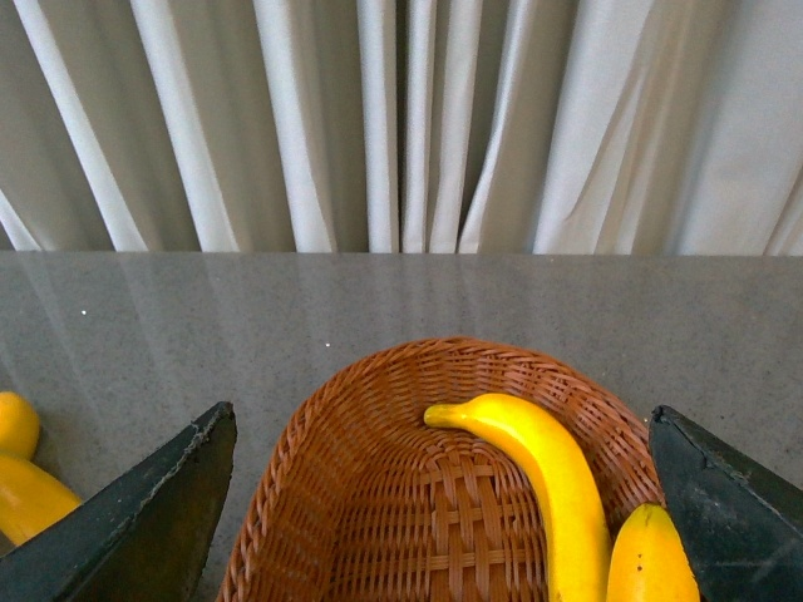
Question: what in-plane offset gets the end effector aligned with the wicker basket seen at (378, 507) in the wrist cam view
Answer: left: 1.0 inches, then down: 8.5 inches

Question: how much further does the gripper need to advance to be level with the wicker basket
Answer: about 5.8 inches

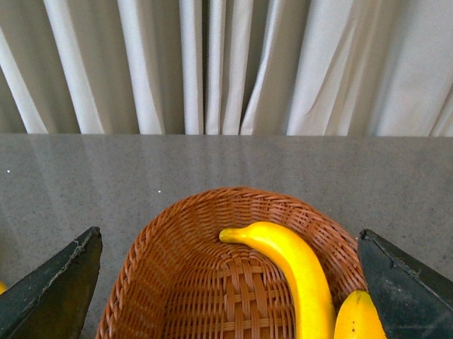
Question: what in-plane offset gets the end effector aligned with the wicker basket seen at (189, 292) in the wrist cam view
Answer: left: 1.0 inches, then down: 8.5 inches

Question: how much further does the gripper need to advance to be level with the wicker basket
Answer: about 5.8 inches

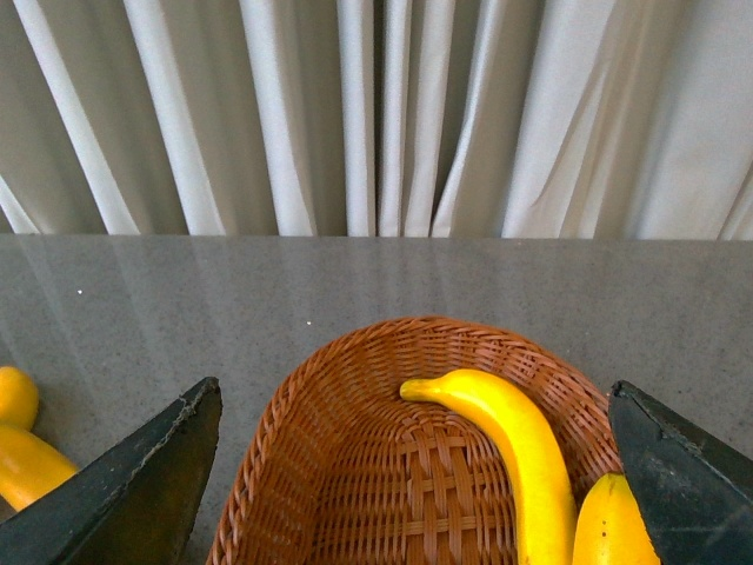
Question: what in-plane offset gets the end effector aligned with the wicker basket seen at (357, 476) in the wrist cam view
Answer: left: 0.9 inches, then down: 8.5 inches

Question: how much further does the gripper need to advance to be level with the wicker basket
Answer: about 5.8 inches

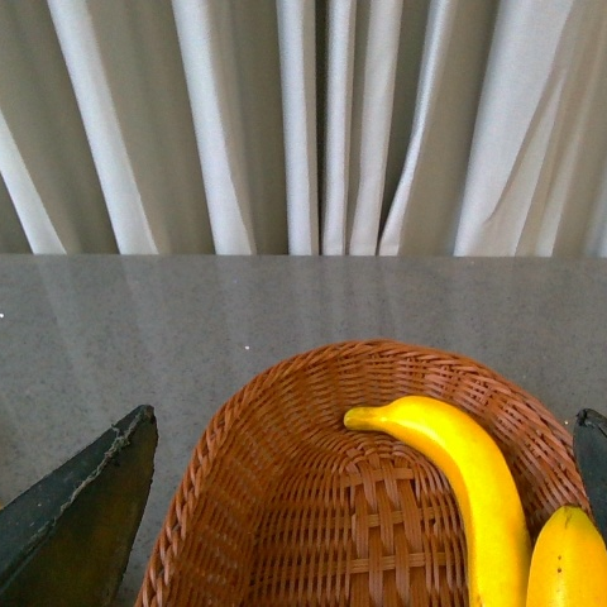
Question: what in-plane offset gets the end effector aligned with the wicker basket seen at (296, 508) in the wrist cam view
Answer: left: 1.1 inches, then down: 8.5 inches

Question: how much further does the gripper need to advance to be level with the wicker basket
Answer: about 5.9 inches

